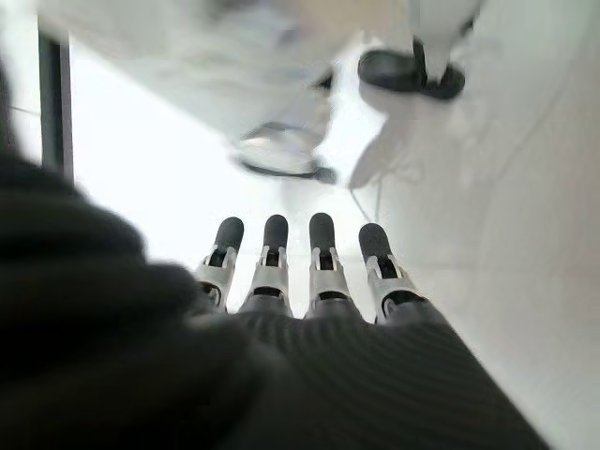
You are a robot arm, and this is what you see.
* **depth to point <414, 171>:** 458 millimetres
